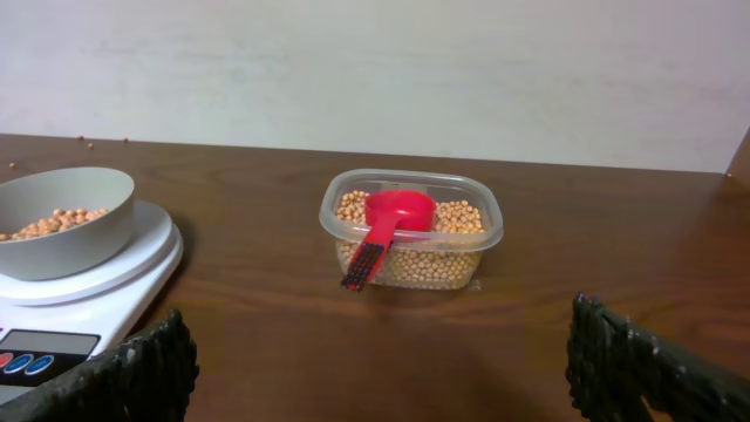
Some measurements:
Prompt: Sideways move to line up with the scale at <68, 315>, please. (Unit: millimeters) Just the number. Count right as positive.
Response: -226

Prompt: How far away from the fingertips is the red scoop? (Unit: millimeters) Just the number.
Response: 258

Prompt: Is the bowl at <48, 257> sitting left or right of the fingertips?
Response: left

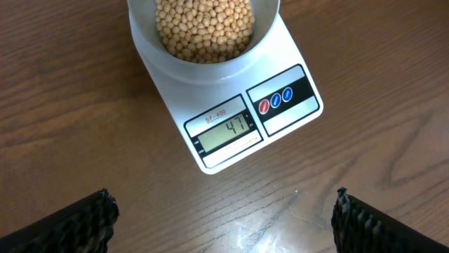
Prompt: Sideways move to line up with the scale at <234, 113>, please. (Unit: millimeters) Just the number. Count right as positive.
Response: 9

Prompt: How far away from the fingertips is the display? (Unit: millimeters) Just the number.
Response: 147

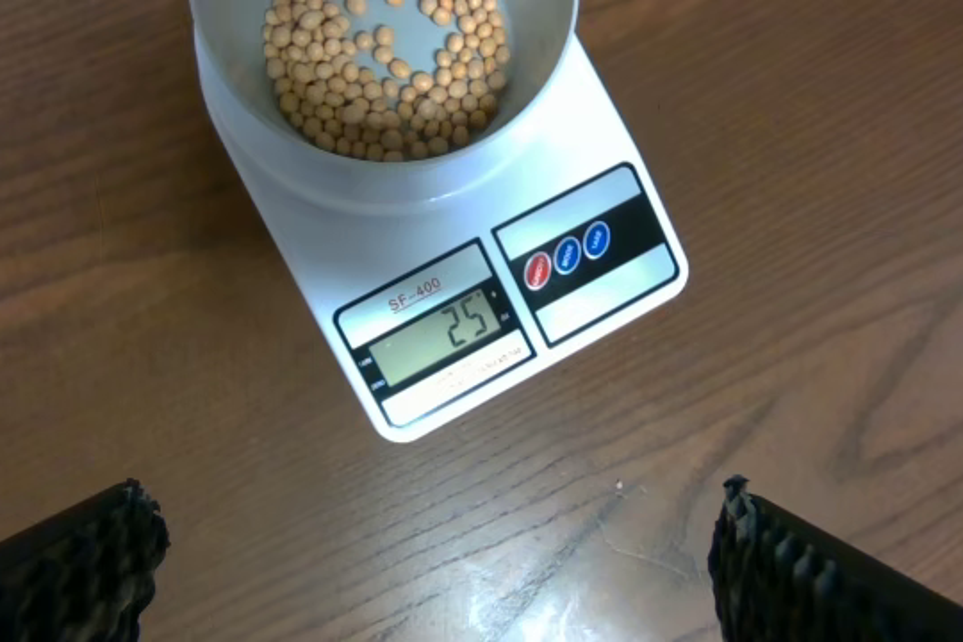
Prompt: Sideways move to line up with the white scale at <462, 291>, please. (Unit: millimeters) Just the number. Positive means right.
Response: 9

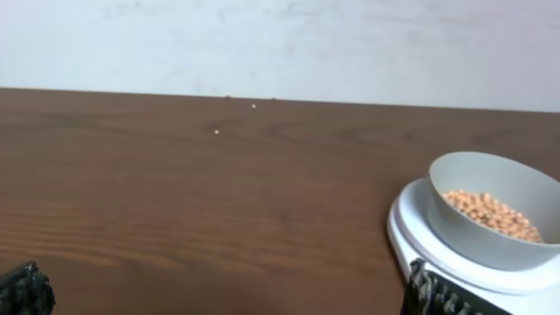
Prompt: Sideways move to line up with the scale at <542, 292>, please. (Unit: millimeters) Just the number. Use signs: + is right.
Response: 258

